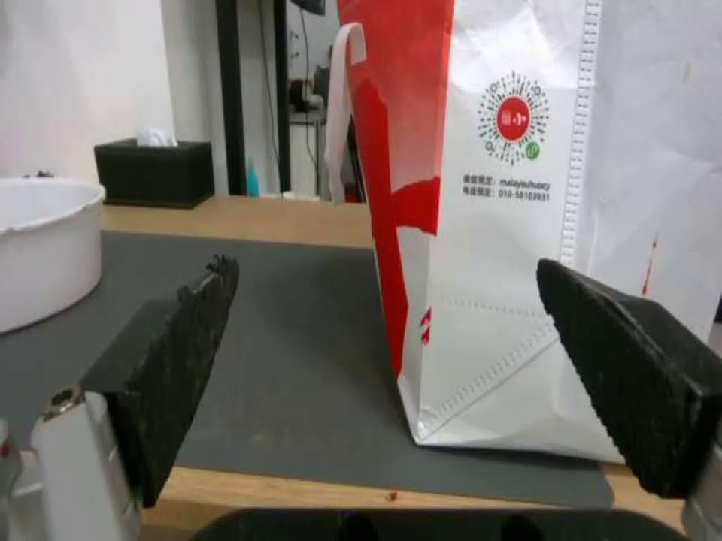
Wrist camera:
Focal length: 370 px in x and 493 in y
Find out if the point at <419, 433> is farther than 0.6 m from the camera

No

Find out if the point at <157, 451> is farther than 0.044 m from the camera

Yes

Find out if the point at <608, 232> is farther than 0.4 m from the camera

No

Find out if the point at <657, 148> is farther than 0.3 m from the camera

No

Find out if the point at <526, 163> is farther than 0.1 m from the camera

Yes

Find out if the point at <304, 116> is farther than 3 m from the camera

No

